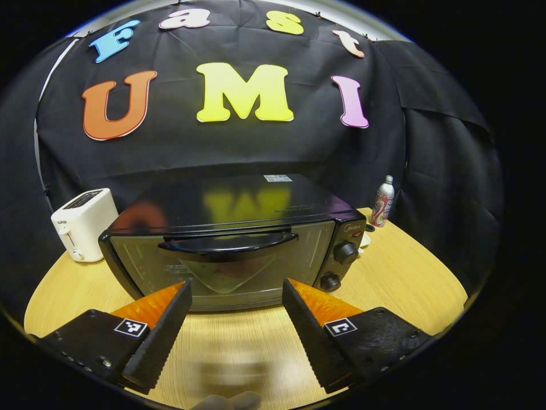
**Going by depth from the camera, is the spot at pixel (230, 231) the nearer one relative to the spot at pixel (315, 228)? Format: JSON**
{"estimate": true}

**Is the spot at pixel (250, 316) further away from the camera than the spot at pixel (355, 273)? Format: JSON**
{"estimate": false}

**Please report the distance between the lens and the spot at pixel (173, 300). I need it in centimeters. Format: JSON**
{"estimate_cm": 9.2}

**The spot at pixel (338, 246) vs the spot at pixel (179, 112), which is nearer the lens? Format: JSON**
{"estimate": "spot at pixel (338, 246)"}

